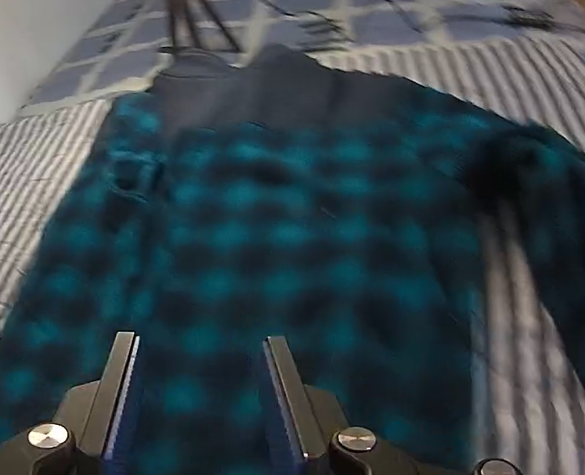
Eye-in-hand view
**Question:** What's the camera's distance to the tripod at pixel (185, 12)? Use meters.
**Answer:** 0.609

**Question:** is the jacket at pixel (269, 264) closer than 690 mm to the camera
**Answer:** Yes

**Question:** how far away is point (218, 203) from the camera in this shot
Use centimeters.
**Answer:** 45.4

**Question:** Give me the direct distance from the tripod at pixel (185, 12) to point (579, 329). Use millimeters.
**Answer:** 599

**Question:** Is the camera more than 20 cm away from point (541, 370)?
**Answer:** Yes

